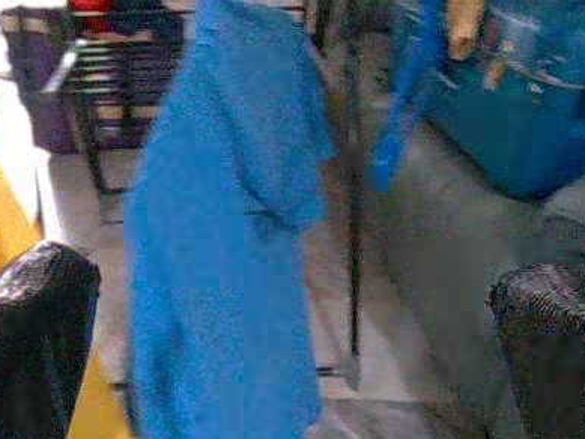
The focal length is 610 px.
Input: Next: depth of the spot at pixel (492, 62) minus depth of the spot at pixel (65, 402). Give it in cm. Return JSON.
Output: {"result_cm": 84.2}
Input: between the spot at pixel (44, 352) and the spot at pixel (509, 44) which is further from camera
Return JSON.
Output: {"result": "spot at pixel (509, 44)"}
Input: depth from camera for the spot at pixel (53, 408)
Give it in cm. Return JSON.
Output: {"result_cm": 7.5}
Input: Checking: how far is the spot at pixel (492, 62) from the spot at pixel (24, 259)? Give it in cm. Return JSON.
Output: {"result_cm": 92.7}
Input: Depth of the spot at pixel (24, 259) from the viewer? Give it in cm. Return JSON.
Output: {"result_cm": 8.5}
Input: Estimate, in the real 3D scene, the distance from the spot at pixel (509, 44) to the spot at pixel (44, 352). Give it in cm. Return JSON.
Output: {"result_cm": 91.3}
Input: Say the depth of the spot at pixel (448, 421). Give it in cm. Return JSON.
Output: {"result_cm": 107.2}
